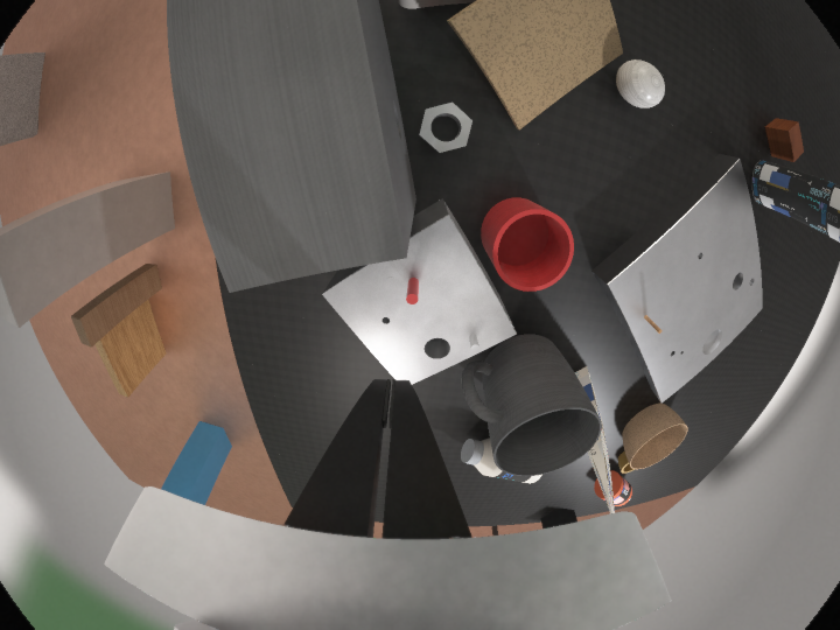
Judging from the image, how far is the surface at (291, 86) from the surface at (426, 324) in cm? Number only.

15.8

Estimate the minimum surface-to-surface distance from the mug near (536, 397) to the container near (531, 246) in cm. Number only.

6.6

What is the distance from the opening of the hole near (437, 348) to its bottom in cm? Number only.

2.2

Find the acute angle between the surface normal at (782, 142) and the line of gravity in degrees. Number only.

90

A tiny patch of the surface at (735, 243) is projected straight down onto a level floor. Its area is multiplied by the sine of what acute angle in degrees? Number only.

90

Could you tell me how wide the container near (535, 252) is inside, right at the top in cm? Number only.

5.1

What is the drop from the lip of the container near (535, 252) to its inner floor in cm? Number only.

4.1

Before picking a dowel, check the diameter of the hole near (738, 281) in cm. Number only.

2.2

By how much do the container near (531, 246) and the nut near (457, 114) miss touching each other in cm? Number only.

5.0

